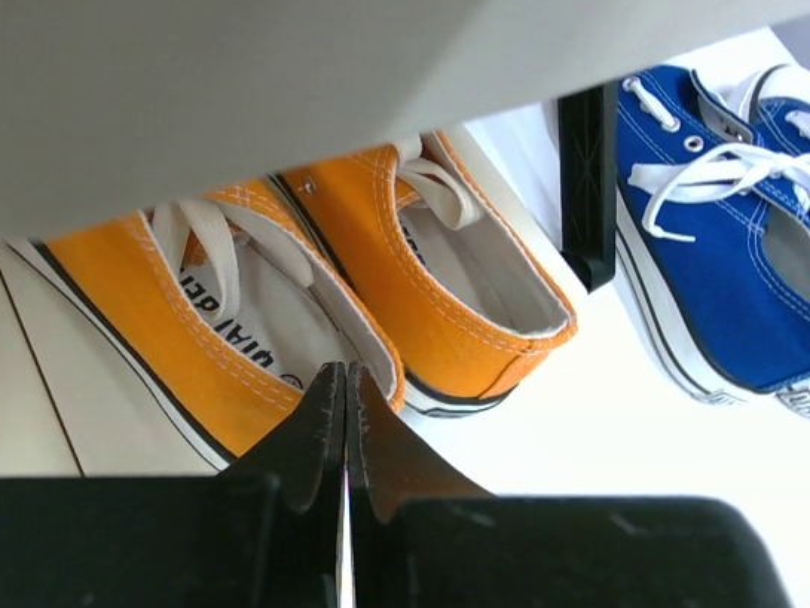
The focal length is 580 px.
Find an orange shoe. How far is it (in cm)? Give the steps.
Pixel: (223, 306)
Endpoints: (144, 381), (304, 236)
Size in the image = √((304 - 144)² + (381 - 236)²) = 216 px
Real size ≈ 6.9 cm
Distance = focal length × real size / size in the image = 580 × 6.9 / 216 = 18.5 cm
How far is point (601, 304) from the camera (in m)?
0.312
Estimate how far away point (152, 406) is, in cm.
20.3
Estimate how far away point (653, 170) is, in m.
0.286
